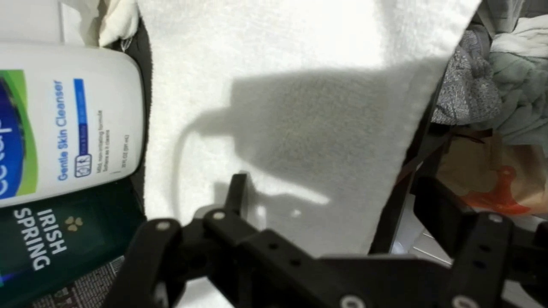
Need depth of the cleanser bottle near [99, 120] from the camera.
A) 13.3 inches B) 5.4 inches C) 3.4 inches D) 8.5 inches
D) 8.5 inches
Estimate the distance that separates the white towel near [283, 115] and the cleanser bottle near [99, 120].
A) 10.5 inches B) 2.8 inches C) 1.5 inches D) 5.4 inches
D) 5.4 inches
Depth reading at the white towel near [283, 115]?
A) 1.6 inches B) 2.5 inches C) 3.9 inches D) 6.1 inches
D) 6.1 inches
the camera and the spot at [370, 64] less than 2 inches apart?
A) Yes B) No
B) No
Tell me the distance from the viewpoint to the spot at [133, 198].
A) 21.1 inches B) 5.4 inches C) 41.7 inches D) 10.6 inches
D) 10.6 inches
